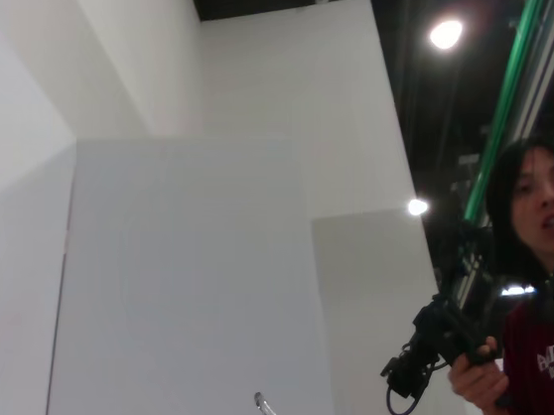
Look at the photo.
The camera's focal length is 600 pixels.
The distance from the camera to point (71,8) is 1.2 meters.
The 3D distance between point (58,131) and point (455,7) comes to 4.4 meters.
Of point (288,199) and point (357,263), the one nearer the lens is point (288,199).
